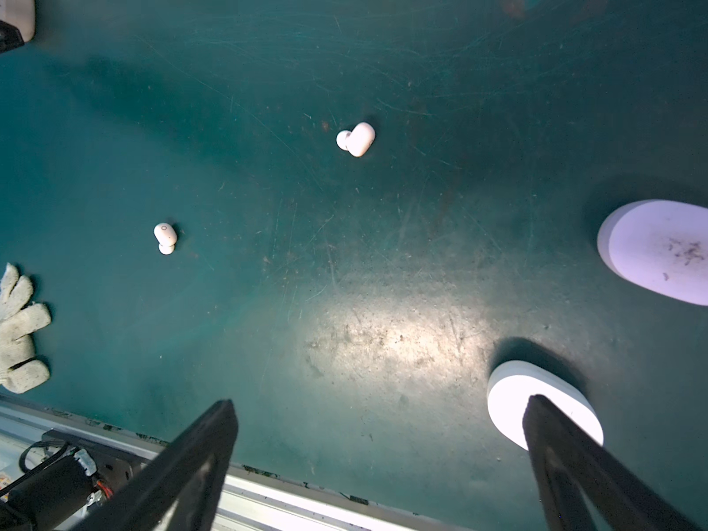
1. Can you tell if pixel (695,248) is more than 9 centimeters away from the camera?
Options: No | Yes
Yes
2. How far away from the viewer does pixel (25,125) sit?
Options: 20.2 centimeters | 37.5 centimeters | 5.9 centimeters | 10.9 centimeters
37.5 centimeters
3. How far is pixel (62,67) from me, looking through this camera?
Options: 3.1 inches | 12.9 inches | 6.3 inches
12.9 inches
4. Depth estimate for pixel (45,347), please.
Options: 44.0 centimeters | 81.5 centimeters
44.0 centimeters
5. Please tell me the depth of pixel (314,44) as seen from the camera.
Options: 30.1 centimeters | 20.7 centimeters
20.7 centimeters
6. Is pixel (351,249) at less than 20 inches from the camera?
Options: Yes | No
Yes
